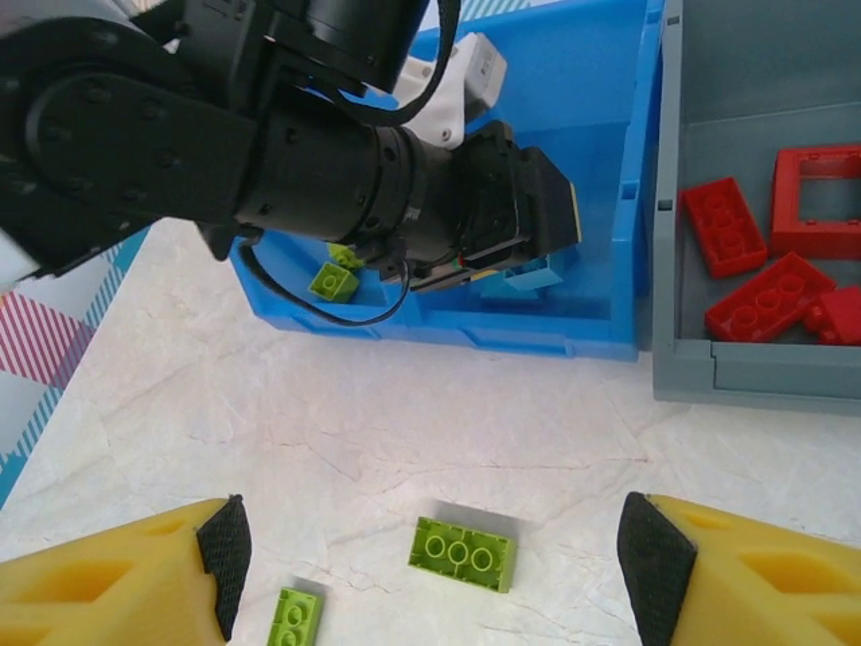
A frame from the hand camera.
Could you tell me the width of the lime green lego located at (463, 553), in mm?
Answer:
31mm.
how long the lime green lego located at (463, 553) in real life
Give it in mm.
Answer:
66mm.
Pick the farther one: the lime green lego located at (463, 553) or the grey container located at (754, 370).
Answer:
The lime green lego.
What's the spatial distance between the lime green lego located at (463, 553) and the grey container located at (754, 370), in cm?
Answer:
20.0cm.
